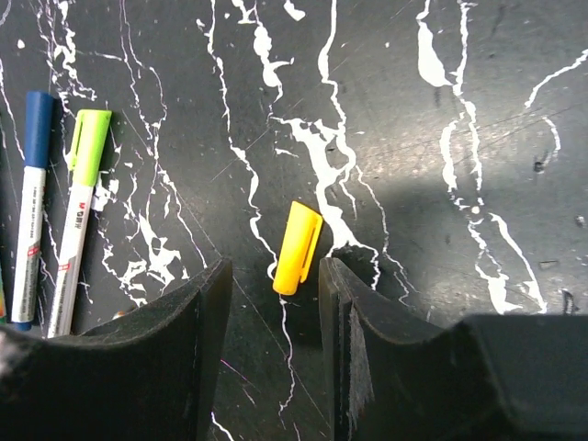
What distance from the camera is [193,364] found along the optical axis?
0.300 feet

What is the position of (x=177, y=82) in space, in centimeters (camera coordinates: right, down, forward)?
(-5.9, -7.1, 18.1)

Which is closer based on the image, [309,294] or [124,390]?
[124,390]

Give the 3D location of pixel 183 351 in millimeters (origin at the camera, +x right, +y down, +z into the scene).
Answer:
(-26, 29, 82)

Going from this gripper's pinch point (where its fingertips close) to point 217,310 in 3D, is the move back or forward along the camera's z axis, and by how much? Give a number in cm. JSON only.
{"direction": "back", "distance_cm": 2.8}

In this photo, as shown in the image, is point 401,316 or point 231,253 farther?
point 231,253

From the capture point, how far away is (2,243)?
0.226 m

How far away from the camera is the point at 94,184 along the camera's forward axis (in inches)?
7.75

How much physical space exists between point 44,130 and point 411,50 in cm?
19.6

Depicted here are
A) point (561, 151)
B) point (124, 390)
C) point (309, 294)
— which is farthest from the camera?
point (309, 294)

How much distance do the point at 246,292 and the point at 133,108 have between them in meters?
0.113

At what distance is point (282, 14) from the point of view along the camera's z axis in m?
0.163

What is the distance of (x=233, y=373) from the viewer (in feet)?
0.609

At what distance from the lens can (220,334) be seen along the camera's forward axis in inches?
5.01

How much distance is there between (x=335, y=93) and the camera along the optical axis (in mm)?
159

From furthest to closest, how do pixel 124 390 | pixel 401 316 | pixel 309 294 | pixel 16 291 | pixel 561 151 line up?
pixel 16 291 → pixel 309 294 → pixel 561 151 → pixel 401 316 → pixel 124 390

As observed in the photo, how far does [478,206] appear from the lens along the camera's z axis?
0.481 ft

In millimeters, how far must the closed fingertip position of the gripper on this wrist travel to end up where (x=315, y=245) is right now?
25

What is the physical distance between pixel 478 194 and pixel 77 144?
197 millimetres

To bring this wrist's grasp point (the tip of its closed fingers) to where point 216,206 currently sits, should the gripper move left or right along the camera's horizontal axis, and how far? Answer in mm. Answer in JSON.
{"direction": "left", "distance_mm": 31}

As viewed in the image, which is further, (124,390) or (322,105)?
(322,105)

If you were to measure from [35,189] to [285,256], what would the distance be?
0.153 meters

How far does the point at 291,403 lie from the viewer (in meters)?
0.178

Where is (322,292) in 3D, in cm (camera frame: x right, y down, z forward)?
(1.2, 3.0, 15.6)

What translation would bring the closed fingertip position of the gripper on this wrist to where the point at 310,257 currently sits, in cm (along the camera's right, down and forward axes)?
(1.5, -0.1, 1.6)

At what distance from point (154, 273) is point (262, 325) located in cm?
6.6

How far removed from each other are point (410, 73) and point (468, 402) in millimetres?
142
